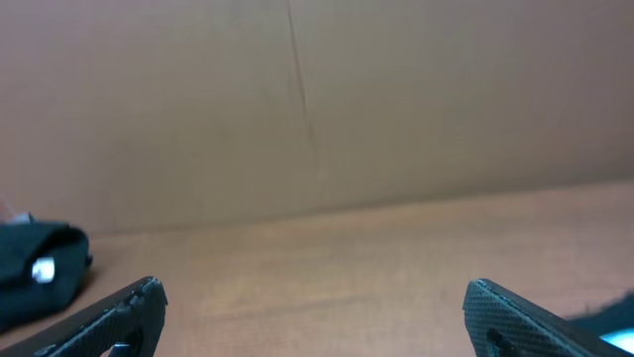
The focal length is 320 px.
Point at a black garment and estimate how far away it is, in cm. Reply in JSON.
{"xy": [32, 241], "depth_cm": 52.6}
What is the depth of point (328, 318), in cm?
38.4
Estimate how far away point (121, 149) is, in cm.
67.3
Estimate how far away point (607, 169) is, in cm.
56.8
